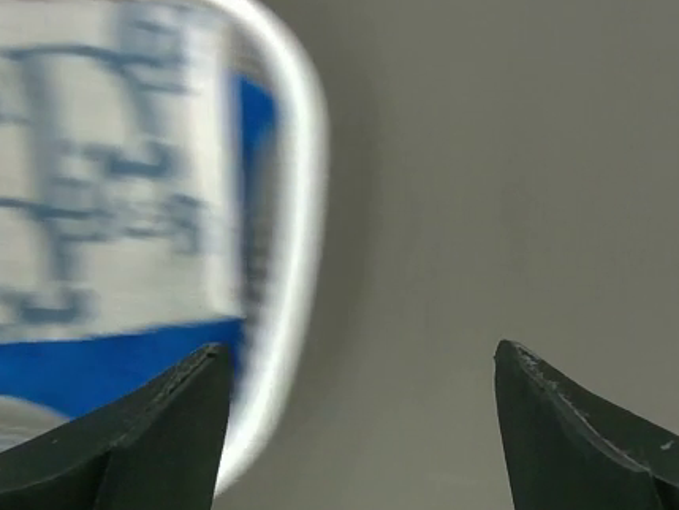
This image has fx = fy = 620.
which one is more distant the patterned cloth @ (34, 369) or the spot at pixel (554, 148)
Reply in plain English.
As for the patterned cloth @ (34, 369) and the spot at pixel (554, 148), the farther away is the spot at pixel (554, 148).
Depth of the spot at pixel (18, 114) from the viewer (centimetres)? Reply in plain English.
The depth of the spot at pixel (18, 114) is 25 cm.
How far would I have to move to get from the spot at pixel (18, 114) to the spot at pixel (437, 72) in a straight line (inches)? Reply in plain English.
Going straight from the spot at pixel (18, 114) to the spot at pixel (437, 72) covers 9 in.
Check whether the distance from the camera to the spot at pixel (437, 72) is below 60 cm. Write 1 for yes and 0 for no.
1
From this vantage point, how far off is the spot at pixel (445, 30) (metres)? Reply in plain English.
The range from the camera to the spot at pixel (445, 30) is 0.37 m.
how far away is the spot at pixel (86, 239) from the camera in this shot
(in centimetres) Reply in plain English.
Relative to the camera, the spot at pixel (86, 239) sits at a depth of 25 cm.
